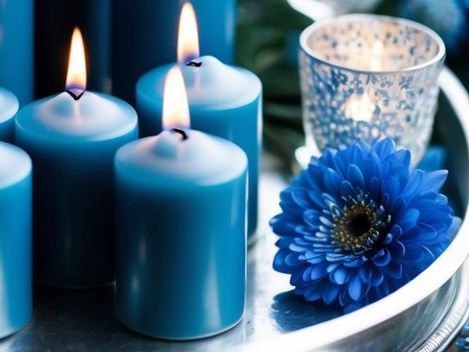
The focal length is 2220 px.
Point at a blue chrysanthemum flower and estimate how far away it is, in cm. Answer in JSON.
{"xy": [359, 224], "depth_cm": 104.6}
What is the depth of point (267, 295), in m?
1.057
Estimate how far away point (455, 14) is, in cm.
130.0
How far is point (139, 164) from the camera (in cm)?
99.8
